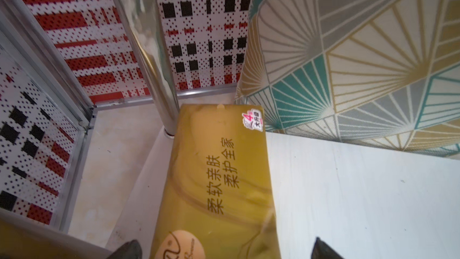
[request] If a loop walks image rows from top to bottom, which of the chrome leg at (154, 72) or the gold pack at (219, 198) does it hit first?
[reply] the chrome leg
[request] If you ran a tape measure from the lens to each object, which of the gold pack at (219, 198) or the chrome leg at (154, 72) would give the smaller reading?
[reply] the gold pack
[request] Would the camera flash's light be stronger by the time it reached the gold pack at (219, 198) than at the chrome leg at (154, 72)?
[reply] yes
